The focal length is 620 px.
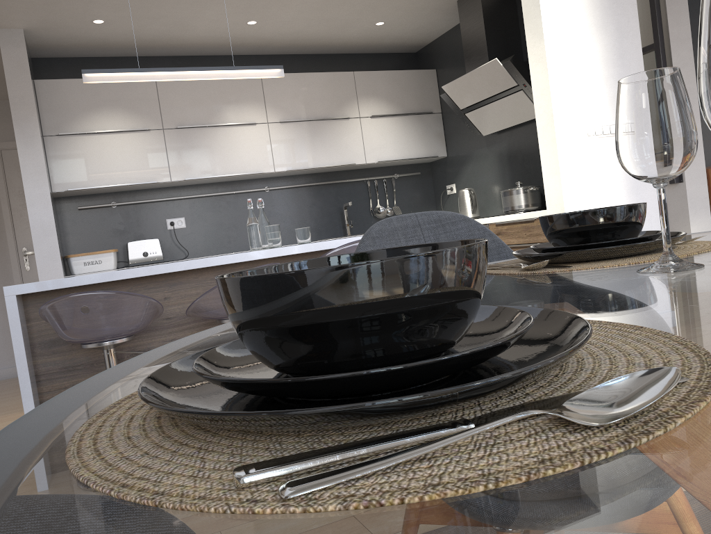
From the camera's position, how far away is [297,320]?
0.98 feet

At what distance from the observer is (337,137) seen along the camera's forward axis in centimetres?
522

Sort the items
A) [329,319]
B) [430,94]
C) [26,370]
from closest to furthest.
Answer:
[329,319] → [26,370] → [430,94]

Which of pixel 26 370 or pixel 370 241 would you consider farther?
pixel 26 370

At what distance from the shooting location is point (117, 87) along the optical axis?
4.54 meters

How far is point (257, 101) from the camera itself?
4.96 metres

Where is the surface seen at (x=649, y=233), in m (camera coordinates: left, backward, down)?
(-0.47, -0.99, -0.05)

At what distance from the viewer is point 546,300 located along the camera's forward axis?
23.5 inches

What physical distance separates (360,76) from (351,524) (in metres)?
5.40

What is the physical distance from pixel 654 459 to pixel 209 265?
104 inches

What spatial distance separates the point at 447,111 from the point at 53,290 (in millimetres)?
3883

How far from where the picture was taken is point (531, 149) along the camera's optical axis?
15.1 ft

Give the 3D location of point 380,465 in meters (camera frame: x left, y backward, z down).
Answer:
(-0.01, -0.22, 0.07)

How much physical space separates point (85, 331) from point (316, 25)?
3273 millimetres

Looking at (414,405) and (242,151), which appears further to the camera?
(242,151)

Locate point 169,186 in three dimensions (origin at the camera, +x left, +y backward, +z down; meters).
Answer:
(1.51, -4.98, -0.65)

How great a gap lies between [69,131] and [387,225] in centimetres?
379

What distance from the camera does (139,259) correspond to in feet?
15.5

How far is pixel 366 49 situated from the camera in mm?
5557

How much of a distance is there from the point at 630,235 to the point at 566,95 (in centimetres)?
290

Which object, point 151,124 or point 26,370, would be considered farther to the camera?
point 151,124

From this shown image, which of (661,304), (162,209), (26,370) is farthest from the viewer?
(162,209)

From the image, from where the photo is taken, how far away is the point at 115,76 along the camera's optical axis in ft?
9.73
